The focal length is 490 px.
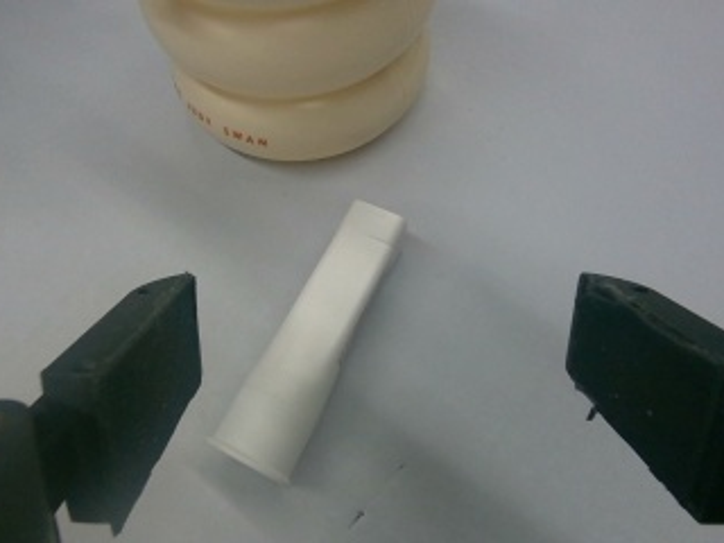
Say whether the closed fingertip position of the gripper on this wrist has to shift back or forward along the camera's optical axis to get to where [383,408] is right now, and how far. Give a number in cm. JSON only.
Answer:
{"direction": "forward", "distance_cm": 3.9}

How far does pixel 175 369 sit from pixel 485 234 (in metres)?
0.125

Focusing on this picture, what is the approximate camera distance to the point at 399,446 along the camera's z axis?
0.147m

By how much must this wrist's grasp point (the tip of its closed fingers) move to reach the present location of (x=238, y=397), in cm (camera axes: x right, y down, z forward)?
(-3.7, 2.8, 2.1)

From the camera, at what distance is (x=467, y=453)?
0.146 m

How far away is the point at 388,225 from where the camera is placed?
15.8 centimetres

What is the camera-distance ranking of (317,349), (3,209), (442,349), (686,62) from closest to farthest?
(317,349) < (442,349) < (3,209) < (686,62)

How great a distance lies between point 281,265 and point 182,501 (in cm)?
8.0

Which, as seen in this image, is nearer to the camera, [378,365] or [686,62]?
[378,365]

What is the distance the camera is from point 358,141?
18.1 centimetres

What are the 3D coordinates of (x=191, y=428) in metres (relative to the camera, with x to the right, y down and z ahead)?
(-0.053, 0.049, 0.149)

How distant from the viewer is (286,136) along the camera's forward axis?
17.1 cm

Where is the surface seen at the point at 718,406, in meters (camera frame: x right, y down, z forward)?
(0.046, 0.017, 0.065)

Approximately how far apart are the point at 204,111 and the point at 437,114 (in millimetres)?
93

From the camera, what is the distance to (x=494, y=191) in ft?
0.613

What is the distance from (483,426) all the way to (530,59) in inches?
6.27

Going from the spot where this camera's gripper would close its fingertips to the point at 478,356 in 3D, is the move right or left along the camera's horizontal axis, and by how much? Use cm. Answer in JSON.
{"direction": "right", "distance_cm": 3.4}

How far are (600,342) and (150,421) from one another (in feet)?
0.251

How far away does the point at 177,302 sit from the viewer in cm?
8.5

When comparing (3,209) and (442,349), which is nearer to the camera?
(442,349)

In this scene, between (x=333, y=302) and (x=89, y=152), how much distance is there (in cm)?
13.2

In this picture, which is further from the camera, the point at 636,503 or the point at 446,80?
the point at 446,80

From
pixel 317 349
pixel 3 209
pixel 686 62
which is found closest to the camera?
pixel 317 349

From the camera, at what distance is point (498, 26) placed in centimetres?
22.7

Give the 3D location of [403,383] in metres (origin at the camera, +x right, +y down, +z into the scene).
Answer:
(0.013, 0.035, 0.155)

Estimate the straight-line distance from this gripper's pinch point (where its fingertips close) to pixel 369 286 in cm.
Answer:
3.7

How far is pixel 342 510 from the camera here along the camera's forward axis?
13.9cm
